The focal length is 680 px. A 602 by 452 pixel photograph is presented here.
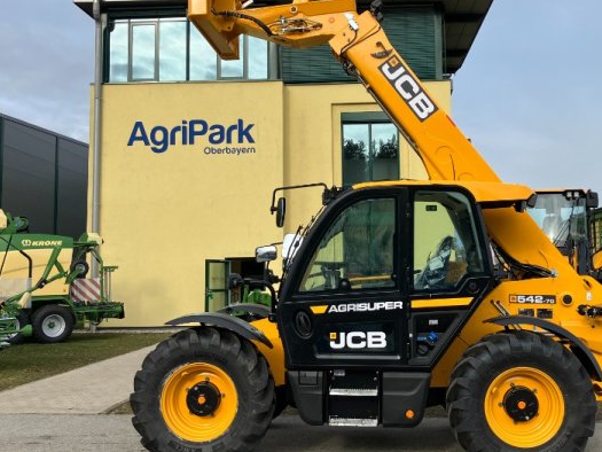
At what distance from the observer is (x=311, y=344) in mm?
5346

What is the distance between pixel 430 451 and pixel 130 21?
651 inches

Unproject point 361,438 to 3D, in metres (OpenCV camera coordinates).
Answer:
(0.56, 1.94, 6.23)

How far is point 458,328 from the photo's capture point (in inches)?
205

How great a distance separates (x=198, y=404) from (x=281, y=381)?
0.72 meters

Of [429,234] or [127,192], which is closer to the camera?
[429,234]

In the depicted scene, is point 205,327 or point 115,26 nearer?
point 205,327

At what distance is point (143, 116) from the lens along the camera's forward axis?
1898 centimetres

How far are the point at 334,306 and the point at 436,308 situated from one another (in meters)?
0.80

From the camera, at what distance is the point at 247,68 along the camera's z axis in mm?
18962

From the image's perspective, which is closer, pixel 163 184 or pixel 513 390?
pixel 513 390

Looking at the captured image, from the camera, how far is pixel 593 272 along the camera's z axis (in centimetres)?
1111

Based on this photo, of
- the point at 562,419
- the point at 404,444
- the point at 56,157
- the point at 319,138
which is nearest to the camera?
the point at 562,419

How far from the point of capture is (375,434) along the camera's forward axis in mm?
6400

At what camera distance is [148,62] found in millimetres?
19241

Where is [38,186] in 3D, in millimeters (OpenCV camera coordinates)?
(-12892, -1973, 34358)

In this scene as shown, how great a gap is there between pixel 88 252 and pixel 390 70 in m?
13.6

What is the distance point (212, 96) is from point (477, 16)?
26.9ft

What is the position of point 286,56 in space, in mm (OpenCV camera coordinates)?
(-417, -4789, 19125)

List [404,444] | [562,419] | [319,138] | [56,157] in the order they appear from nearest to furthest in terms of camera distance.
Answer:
[562,419] → [404,444] → [319,138] → [56,157]

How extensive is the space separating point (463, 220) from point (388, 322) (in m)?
1.03

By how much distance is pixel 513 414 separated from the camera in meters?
5.00

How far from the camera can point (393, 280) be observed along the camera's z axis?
529 cm
